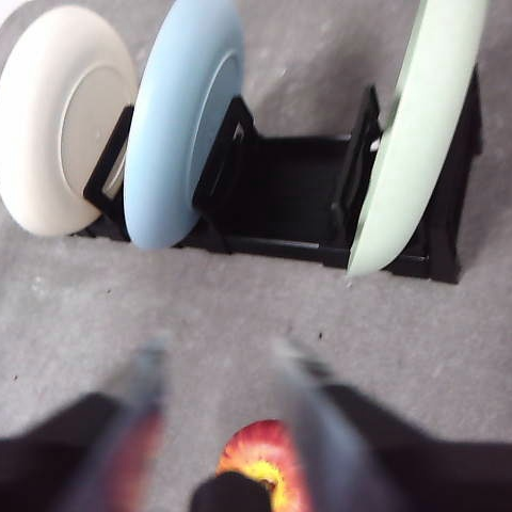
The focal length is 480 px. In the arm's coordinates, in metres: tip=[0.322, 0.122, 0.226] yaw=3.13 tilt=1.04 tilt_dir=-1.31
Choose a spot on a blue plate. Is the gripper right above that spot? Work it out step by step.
Blue plate: pixel (192, 79)
Spot straight below the gripper: (364, 483)
Error right in the picture ≈ -0.037 m
Error up in the picture ≈ 0.192 m
Picture right, in the arm's axes = (cos(yaw), sin(yaw)) = (cos(3.13), sin(3.13)) = (-1.000, 0.012)
Picture up, in the arm's axes = (-sin(yaw), cos(yaw)) = (-0.012, -1.000)
Move = error right * picture right + error up * picture up = -0.037 * (-1.000, 0.012) + 0.192 * (-0.012, -1.000) = (0.035, -0.192) m
Target = tip + move = (0.322, 0.122) + (0.035, -0.192) = (0.357, -0.070) m
Length of the move = sqrt(0.035^2 + (-0.192)^2) = 0.195 m
Lined up (within 0.02 m)? 0.195 >= 0.02, so no
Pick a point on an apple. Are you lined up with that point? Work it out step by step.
Apple: pixel (259, 452)
Spot straight below the gripper: (364, 483)
Error right in the picture ≈ -0.044 m
Error up in the picture ≈ 0.008 m
Picture right, in the arm's axes = (cos(yaw), sin(yaw)) = (cos(3.13), sin(3.13)) = (-1.000, 0.012)
Picture up, in the arm's axes = (-sin(yaw), cos(yaw)) = (-0.012, -1.000)
Move = error right * picture right + error up * picture up = -0.044 * (-1.000, 0.012) + 0.008 * (-0.012, -1.000) = (0.044, -0.009) m
Target = tip + move = (0.322, 0.122) + (0.044, -0.009) = (0.366, 0.113) m
Length of the move = sqrt(0.044^2 + (-0.009)^2) = 0.045 m
Lined up (within 0.02 m)? 0.045 >= 0.02, so no
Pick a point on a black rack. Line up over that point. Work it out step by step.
Black rack: pixel (273, 196)
Spot straight below the gripper: (364, 483)
Error right in the picture ≈ -0.038 m
Error up in the picture ≈ 0.229 m
Picture right, in the arm's axes = (cos(yaw), sin(yaw)) = (cos(3.13), sin(3.13)) = (-1.000, 0.012)
Picture up, in the arm's axes = (-sin(yaw), cos(yaw)) = (-0.012, -1.000)
Move = error right * picture right + error up * picture up = -0.038 * (-1.000, 0.012) + 0.229 * (-0.012, -1.000) = (0.035, -0.229) m
Target = tip + move = (0.322, 0.122) + (0.035, -0.229) = (0.357, -0.107) m
Length of the move = sqrt(0.035^2 + (-0.229)^2) = 0.232 m
Lined up before moving (within 0.02 m)? 0.232 >= 0.02, so no
